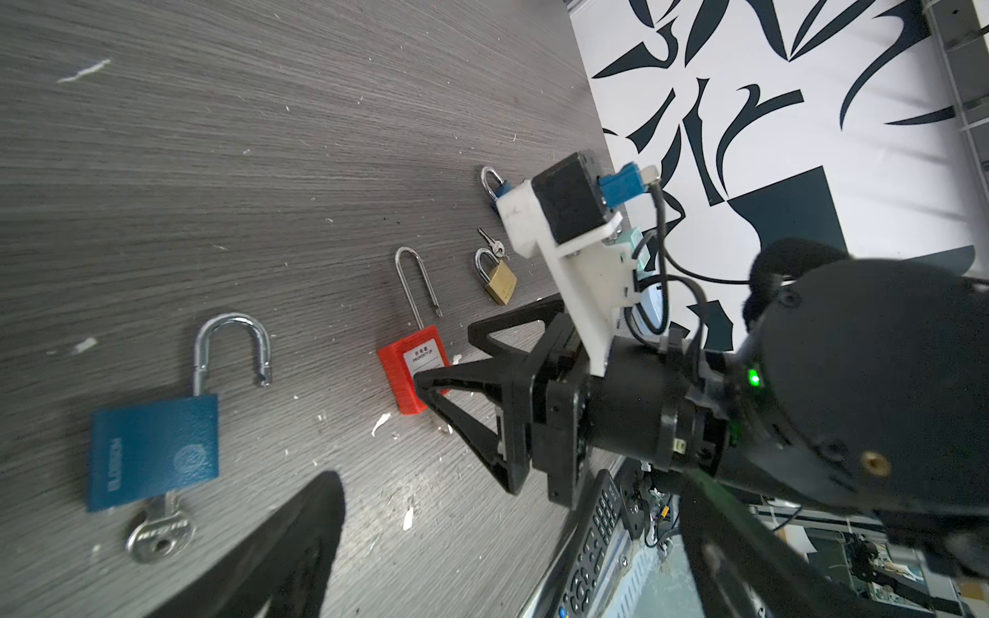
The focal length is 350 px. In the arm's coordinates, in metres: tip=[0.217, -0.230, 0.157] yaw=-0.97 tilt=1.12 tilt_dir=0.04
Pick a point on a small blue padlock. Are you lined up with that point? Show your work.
Small blue padlock: at (156, 445)
Where the gripper would land if lowered straight down: (302, 477)
Offset right in the picture ≈ -0.062 m
Offset up in the picture ≈ 0.014 m
Picture right, in the arm's axes = (cos(yaw), sin(yaw)) = (cos(-0.97), sin(-0.97)) = (0.565, -0.825)
Picture up, in the arm's axes = (-sin(yaw), cos(yaw)) = (0.825, 0.565)
Move = offset right × picture right + offset up × picture up = -0.062 × (0.565, -0.825) + 0.014 × (0.825, 0.565) = (-0.023, 0.059) m
New position = tip + move = (0.217, -0.230) + (-0.023, 0.059) = (0.194, -0.171) m
Length of the move = √((-0.023)² + 0.059²) = 0.063 m
Lined up (within 0.02 m)? 0.063 ≥ 0.02, so no
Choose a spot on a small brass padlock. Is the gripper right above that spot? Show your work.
Small brass padlock: at (502, 279)
Where the gripper would land if lowered straight down: (302, 477)
Offset right in the picture ≈ 0.143 m
Offset up in the picture ≈ 0.153 m
Picture right, in the arm's axes = (cos(yaw), sin(yaw)) = (cos(-0.97), sin(-0.97)) = (0.565, -0.825)
Picture up, in the arm's axes = (-sin(yaw), cos(yaw)) = (0.825, 0.565)
Move = offset right × picture right + offset up × picture up = 0.143 × (0.565, -0.825) + 0.153 × (0.825, 0.565) = (0.207, -0.032) m
New position = tip + move = (0.217, -0.230) + (0.207, -0.032) = (0.424, -0.262) m
Length of the move = √(0.207² + (-0.032)²) = 0.209 m
Lined up (within 0.02 m)? 0.209 ≥ 0.02, so no
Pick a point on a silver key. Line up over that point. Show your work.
Silver key: at (496, 245)
Where the gripper would land if lowered straight down: (302, 477)
Offset right in the picture ≈ 0.139 m
Offset up in the picture ≈ 0.189 m
Picture right, in the arm's axes = (cos(yaw), sin(yaw)) = (cos(-0.97), sin(-0.97)) = (0.565, -0.825)
Picture up, in the arm's axes = (-sin(yaw), cos(yaw)) = (0.825, 0.565)
Move = offset right × picture right + offset up × picture up = 0.139 × (0.565, -0.825) + 0.189 × (0.825, 0.565) = (0.234, -0.008) m
New position = tip + move = (0.217, -0.230) + (0.234, -0.008) = (0.451, -0.238) m
Length of the move = √(0.234² + (-0.008)²) = 0.234 m
Lined up before the move (within 0.02 m)? 0.234 ≥ 0.02, so no
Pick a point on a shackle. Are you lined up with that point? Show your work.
Shackle: at (403, 250)
Where the gripper would land if lowered straight down: (302, 477)
Offset right in the picture ≈ 0.040 m
Offset up in the picture ≈ 0.143 m
Picture right, in the arm's axes = (cos(yaw), sin(yaw)) = (cos(-0.97), sin(-0.97)) = (0.565, -0.825)
Picture up, in the arm's axes = (-sin(yaw), cos(yaw)) = (0.825, 0.565)
Move = offset right × picture right + offset up × picture up = 0.040 × (0.565, -0.825) + 0.143 × (0.825, 0.565) = (0.141, 0.048) m
New position = tip + move = (0.217, -0.230) + (0.141, 0.048) = (0.358, -0.182) m
Length of the move = √(0.141² + 0.048²) = 0.149 m
Lined up (within 0.02 m)? 0.149 ≥ 0.02, so no
